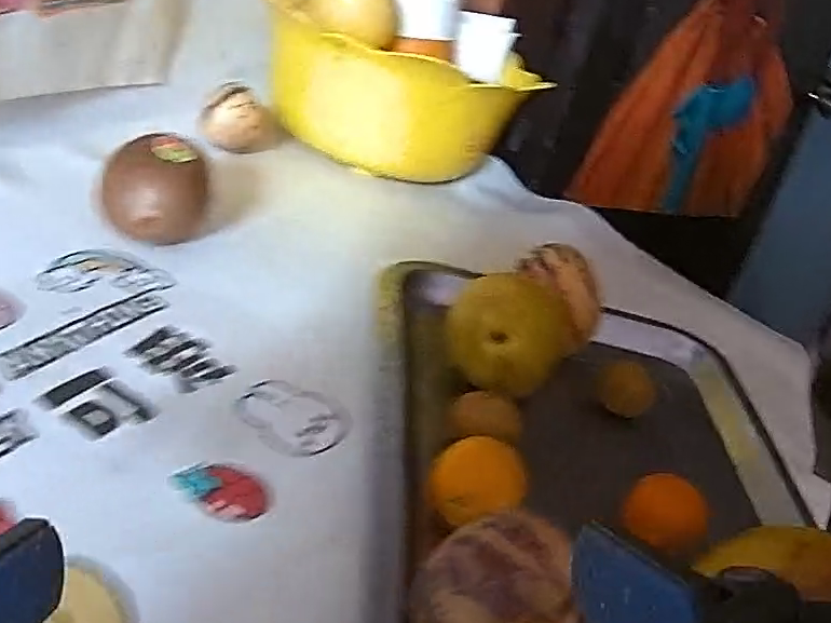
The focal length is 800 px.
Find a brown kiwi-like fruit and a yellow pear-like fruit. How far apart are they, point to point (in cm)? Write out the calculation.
Brown kiwi-like fruit: at (154, 188), depth ~ 36.4 cm
Yellow pear-like fruit: at (505, 334), depth ~ 32.9 cm
Offset across the image ~ 16.9 cm
Depth offset = 36.4 - 32.9 = 3.5 cm
Total distance = sqrt(offset across the image**2 + depth offset**2) = sqrt(16.9**2 + 3.5**2) = 17.3 cm
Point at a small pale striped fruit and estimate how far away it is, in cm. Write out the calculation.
Position in the image: (240, 114)
Edge pixels: (209, 97), (263, 151)
Span in pixels = sqrt((263 - 209)**2 + (151 - 97)**2) = 76 px
True span ~ 5.2 cm
Distance from the camera = focal length * true span / span in pixels = 800 * 5.2 / 76 = 54.7 cm
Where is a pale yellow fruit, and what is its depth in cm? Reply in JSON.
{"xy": [356, 7], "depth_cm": 46.8}
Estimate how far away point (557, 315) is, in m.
0.340
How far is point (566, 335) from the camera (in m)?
0.346
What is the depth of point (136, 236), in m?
0.379
